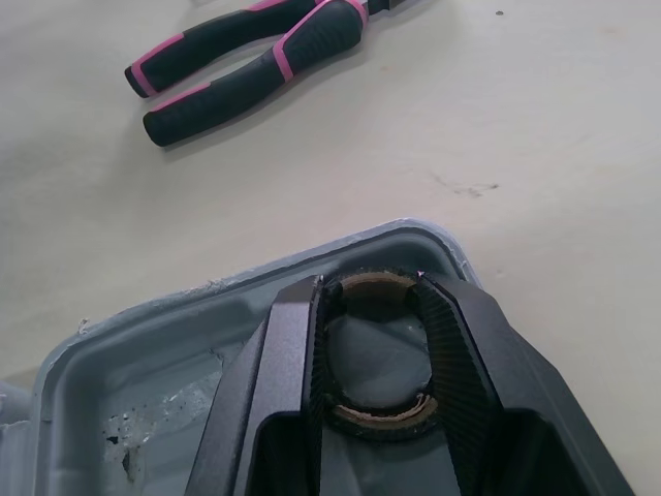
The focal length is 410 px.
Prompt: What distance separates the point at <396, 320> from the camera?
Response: 4.2 inches

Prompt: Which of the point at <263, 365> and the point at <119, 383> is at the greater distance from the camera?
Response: the point at <119, 383>

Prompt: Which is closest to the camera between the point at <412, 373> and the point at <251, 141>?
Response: the point at <412, 373>

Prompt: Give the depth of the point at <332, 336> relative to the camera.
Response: 4.2 inches

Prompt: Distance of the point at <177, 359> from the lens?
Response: 5.0 inches

